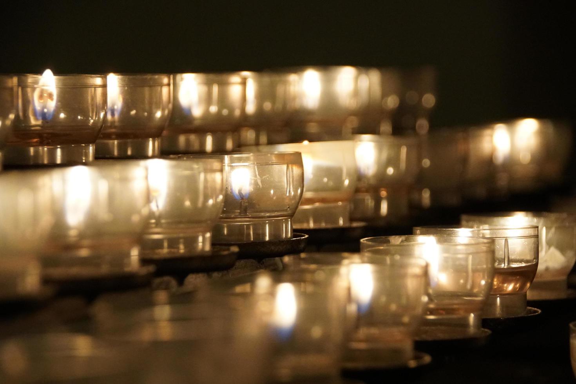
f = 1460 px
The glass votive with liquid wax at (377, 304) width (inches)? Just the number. 2.4
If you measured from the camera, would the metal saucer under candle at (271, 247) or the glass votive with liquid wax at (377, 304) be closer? glass votive with liquid wax
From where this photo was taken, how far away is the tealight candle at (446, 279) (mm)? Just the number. 1043
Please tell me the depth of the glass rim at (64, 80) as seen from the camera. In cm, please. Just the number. 107.6
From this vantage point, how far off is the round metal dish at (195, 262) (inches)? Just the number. 40.1
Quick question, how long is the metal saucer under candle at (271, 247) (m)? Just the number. 0.068
